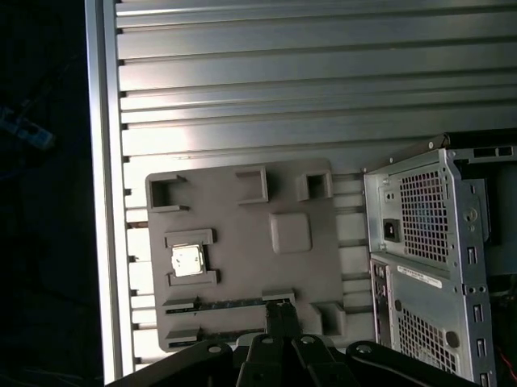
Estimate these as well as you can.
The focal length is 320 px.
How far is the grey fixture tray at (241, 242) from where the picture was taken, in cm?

~37 cm

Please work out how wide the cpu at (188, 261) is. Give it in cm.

~4 cm

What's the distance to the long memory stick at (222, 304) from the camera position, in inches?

~14 in

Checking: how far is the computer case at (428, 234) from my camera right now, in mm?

~271 mm

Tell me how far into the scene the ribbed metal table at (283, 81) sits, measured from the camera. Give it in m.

~0.39 m

